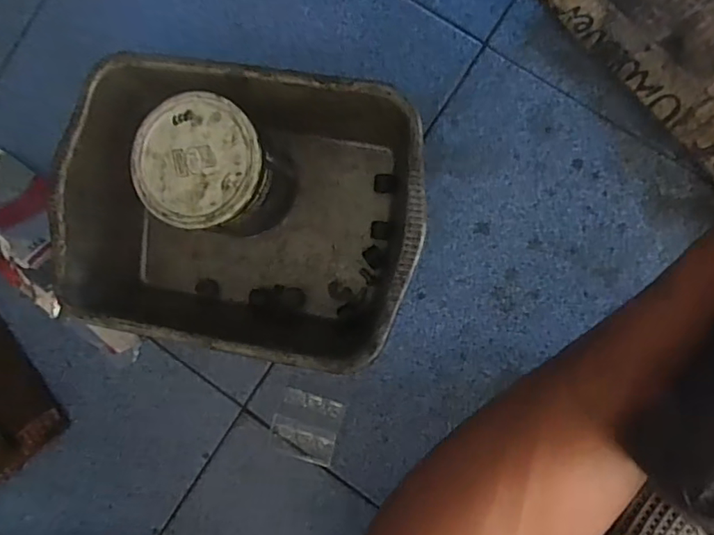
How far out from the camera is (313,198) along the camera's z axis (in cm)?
49.6

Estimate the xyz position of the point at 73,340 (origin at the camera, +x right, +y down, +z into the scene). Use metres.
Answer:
(-0.276, 0.071, 0.538)

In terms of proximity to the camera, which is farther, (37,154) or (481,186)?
(37,154)

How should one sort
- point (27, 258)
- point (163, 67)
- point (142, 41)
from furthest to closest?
1. point (142, 41)
2. point (27, 258)
3. point (163, 67)

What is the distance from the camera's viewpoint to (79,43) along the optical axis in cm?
53.3

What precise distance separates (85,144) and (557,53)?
40.7cm

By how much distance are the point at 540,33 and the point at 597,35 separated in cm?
4.7

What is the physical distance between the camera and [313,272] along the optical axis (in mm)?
505

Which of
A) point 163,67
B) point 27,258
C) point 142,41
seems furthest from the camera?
point 142,41

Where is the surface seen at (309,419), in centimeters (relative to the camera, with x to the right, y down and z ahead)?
(-4.3, 14.0, 50.1)

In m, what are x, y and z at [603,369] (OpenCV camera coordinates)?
(0.113, 0.047, 0.247)

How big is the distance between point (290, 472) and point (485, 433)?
30.1cm

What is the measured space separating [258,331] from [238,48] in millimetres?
267

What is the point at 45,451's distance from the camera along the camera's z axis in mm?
543

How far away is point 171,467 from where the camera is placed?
53.2 cm

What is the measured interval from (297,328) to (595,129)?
0.317m

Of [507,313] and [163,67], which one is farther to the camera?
[507,313]

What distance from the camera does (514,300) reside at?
47.9cm

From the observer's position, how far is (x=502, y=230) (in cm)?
48.1

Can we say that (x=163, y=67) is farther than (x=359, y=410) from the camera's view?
No

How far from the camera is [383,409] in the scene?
491 mm

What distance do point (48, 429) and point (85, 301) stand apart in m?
0.176

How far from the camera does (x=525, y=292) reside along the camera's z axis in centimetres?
47.7
